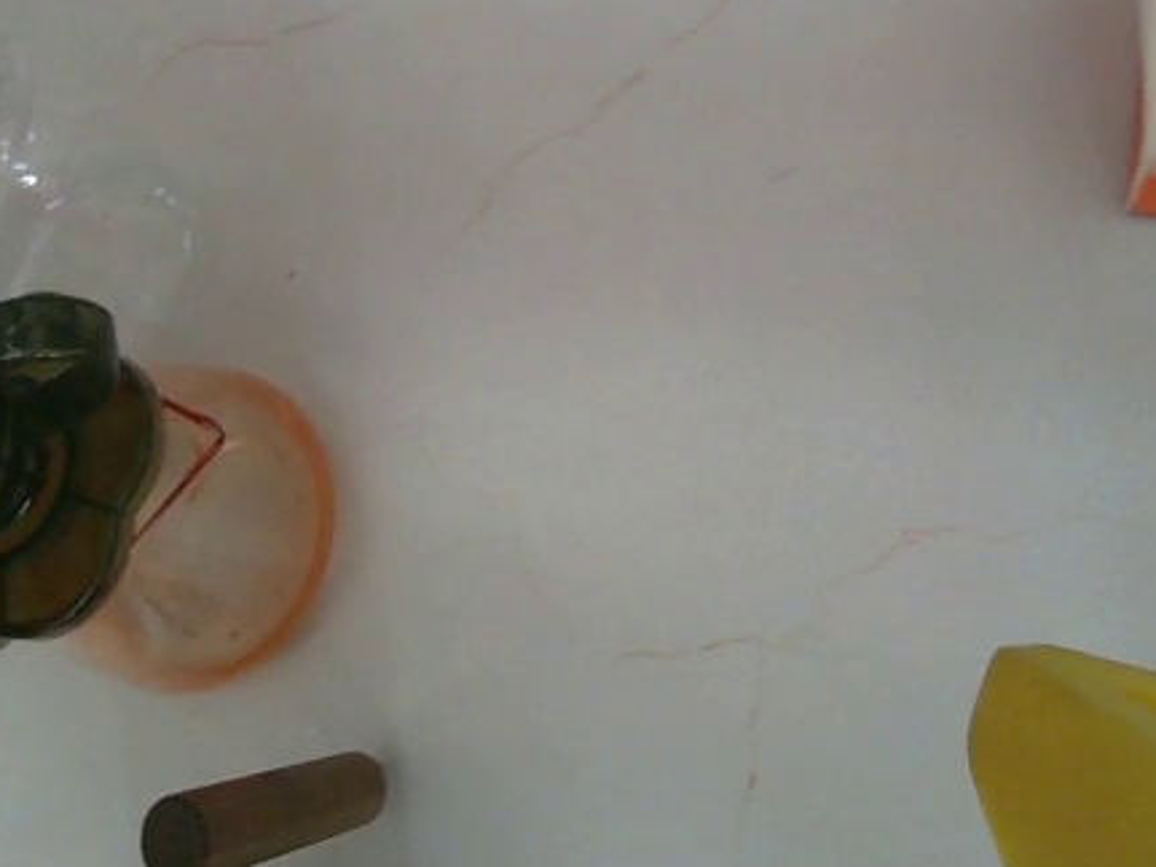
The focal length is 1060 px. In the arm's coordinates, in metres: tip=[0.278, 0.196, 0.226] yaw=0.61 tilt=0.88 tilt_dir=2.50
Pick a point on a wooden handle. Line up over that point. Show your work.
Wooden handle: pixel (253, 822)
Where the gripper would land: (726, 707)
Offset right in the picture ≈ -0.099 m
Offset up in the picture ≈ -0.026 m
Picture right, in the arm's axes = (cos(yaw), sin(yaw)) = (cos(0.61), sin(0.61)) = (0.820, 0.573)
Picture up, in the arm's axes = (-sin(yaw), cos(yaw)) = (-0.573, 0.820)
Move = offset right × picture right + offset up × picture up = -0.099 × (0.820, 0.573) + (-0.026) × (-0.573, 0.820) = (-0.066, -0.078) m
Goal = tip + move = (0.278, 0.196) + (-0.066, -0.078) = (0.212, 0.118) m
Length of the move = √((-0.066)² + (-0.078)²) = 0.102 m
Lined up before the move (within 0.02 m)? 0.102 ≥ 0.02, so no
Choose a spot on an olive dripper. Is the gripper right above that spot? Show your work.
Olive dripper: pixel (25, 465)
Where the gripper would land: (726, 707)
Offset right in the picture ≈ -0.149 m
Offset up in the picture ≈ 0.053 m
Picture right, in the arm's axes = (cos(yaw), sin(yaw)) = (cos(0.61), sin(0.61)) = (0.820, 0.573)
Picture up, in the arm's axes = (-sin(yaw), cos(yaw)) = (-0.573, 0.820)
Move = offset right × picture right + offset up × picture up = -0.149 × (0.820, 0.573) + 0.053 × (-0.573, 0.820) = (-0.153, -0.042) m
Goal = tip + move = (0.278, 0.196) + (-0.153, -0.042) = (0.125, 0.154) m
Length of the move = √((-0.153)² + (-0.042)²) = 0.159 m
Lined up (within 0.02 m)? 0.159 ≥ 0.02, so no
